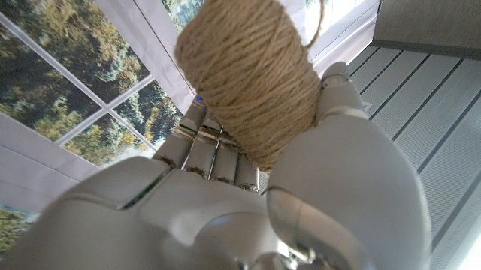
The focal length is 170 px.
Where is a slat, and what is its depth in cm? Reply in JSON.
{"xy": [391, 117], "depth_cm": 129.3}
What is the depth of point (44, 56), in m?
0.285
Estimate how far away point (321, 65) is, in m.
0.705
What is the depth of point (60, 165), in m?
0.369
